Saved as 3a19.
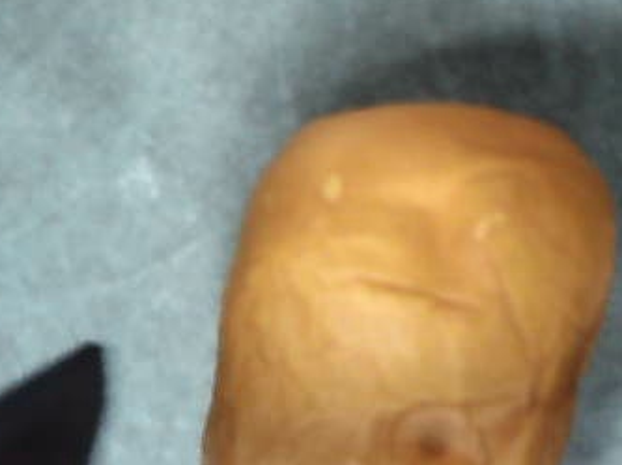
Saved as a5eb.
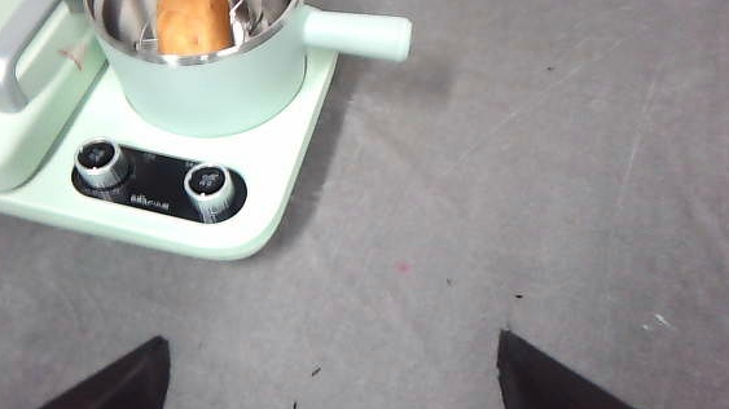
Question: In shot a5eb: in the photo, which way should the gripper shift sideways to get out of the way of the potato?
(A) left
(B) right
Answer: B

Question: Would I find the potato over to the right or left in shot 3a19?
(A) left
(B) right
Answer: B

